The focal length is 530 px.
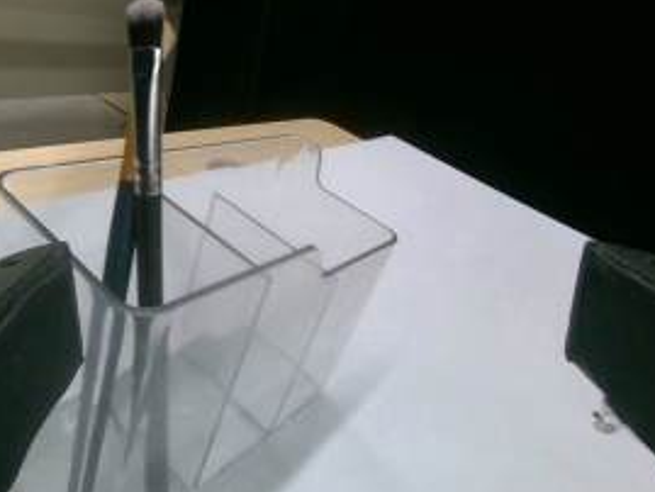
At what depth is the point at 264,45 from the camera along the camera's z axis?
1.48 m

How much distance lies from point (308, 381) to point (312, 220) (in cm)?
6.5

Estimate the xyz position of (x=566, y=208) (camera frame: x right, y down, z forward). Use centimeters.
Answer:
(48.7, -7.9, 114.3)

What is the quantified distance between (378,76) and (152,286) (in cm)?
126.4

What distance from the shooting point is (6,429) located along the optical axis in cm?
6.7

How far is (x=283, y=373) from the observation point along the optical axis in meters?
0.18

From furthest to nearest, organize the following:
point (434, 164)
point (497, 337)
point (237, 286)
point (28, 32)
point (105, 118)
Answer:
1. point (105, 118)
2. point (28, 32)
3. point (434, 164)
4. point (497, 337)
5. point (237, 286)

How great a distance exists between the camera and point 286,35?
1419 millimetres

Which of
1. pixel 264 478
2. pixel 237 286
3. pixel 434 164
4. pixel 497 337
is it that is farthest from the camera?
pixel 434 164

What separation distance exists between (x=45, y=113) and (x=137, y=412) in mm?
1873

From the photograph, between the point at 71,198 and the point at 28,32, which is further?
the point at 28,32

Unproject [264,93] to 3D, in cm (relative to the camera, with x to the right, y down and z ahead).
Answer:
(-18.6, -44.3, 151.4)

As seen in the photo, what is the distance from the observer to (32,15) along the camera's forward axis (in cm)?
131.4

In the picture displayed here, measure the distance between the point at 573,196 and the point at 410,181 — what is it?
2.385 feet

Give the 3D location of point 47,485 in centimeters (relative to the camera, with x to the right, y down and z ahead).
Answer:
(-7.7, 6.6, 13.9)

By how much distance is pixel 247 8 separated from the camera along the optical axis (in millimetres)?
1363

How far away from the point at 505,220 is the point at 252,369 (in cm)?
41.9

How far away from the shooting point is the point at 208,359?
0.13 metres

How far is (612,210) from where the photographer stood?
3.573 feet

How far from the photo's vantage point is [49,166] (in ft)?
0.43

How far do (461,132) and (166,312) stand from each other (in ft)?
3.96

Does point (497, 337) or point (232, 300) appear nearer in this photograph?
point (232, 300)

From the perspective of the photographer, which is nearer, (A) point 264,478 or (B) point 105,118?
(A) point 264,478
